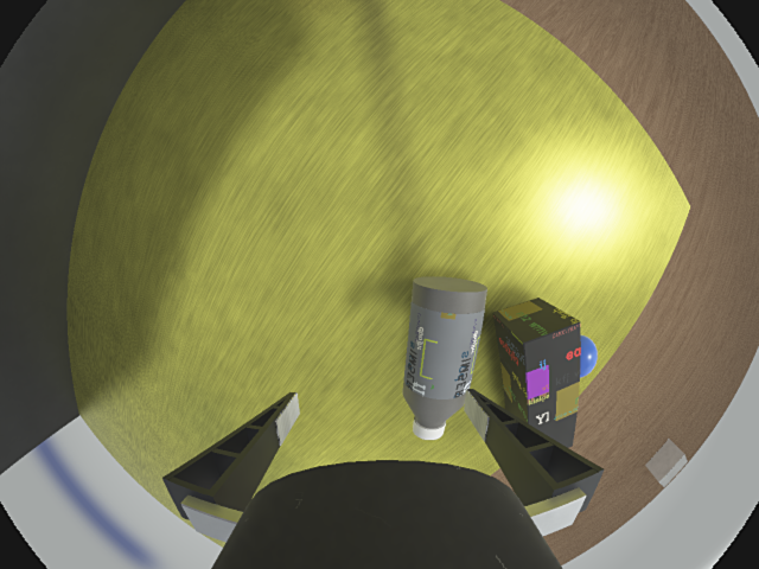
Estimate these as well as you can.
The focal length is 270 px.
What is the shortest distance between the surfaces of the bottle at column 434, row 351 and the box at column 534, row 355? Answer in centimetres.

2

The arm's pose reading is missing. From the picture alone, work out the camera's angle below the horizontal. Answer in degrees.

77

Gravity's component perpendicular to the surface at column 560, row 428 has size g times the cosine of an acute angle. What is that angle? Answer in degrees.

0

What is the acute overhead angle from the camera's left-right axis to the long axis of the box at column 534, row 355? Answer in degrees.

73

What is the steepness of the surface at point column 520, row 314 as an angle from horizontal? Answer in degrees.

90

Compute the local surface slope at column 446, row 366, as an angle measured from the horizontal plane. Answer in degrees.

0

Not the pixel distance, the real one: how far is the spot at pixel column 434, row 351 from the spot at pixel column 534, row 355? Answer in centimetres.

7

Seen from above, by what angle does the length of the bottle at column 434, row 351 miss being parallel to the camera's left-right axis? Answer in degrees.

87

